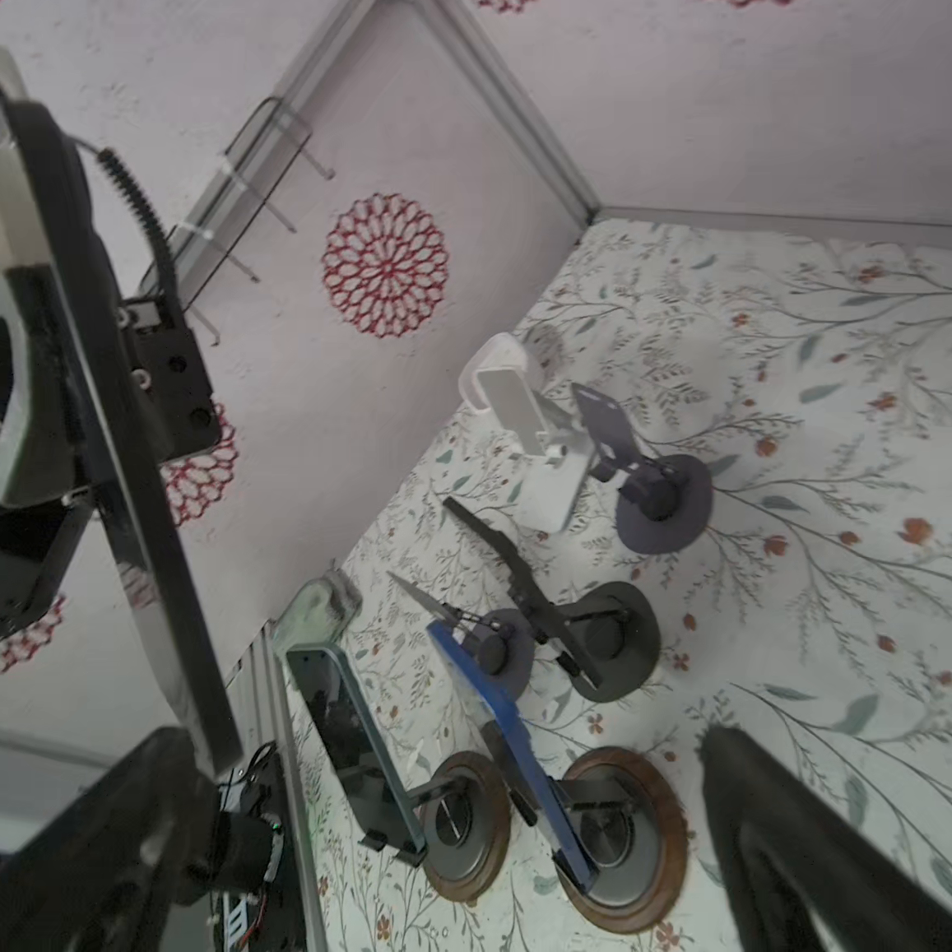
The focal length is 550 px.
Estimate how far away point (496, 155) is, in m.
0.727
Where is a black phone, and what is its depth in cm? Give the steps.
Position in the image: (321, 672)
Edge pixels: (309, 644), (401, 851)
Span in pixels = √((401 - 309)² + (851 - 644)²) = 227 px
Physical span ≈ 15.1 cm
Depth = focal length × physical span / span in pixels = 550 × 15.1 / 227 = 36.6 cm
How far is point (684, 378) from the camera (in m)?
0.500
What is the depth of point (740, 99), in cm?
46.4
